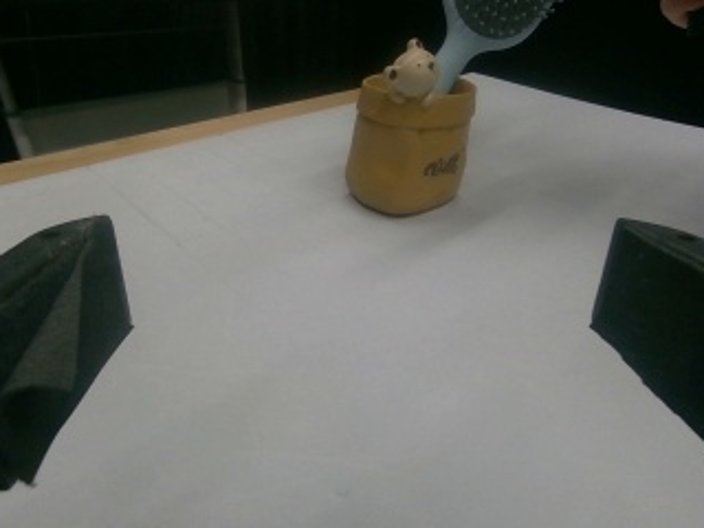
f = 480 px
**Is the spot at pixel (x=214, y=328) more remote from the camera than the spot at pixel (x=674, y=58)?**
no

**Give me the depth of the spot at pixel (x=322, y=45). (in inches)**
approx. 77.1 inches

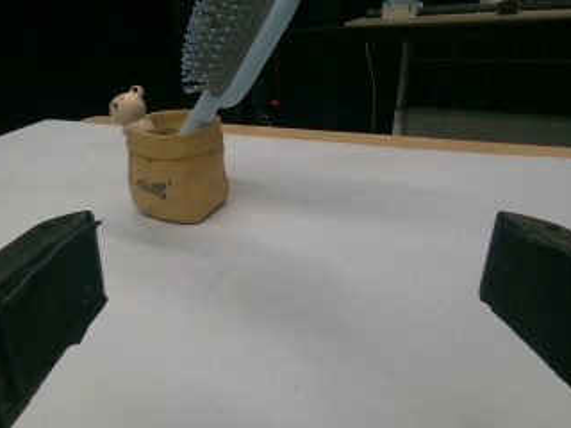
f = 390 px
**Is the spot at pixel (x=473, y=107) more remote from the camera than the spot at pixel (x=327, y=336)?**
yes

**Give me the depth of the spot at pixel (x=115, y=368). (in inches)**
approx. 7.6 inches

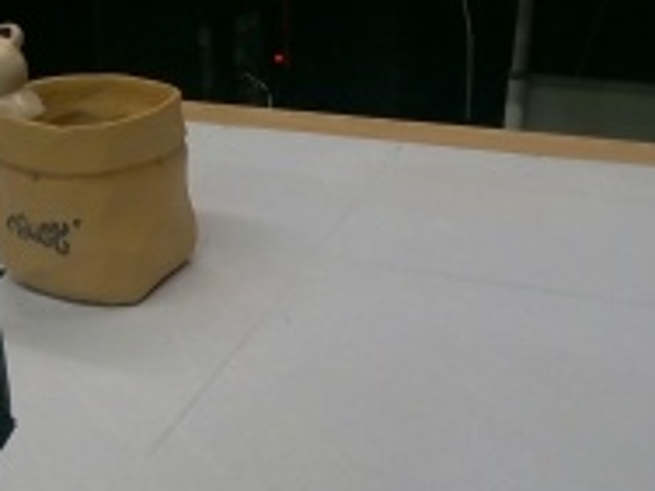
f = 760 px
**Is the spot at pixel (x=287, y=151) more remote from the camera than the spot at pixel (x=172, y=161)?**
yes

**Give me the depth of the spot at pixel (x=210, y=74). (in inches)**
approx. 75.0 inches

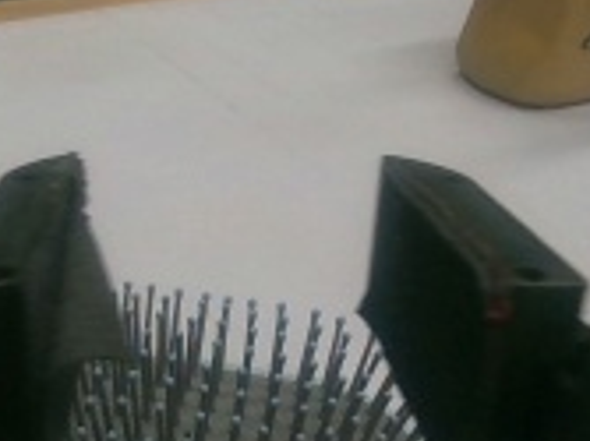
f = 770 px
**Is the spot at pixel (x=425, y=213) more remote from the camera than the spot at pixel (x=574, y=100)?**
no

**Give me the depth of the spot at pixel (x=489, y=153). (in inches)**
approx. 13.4 inches

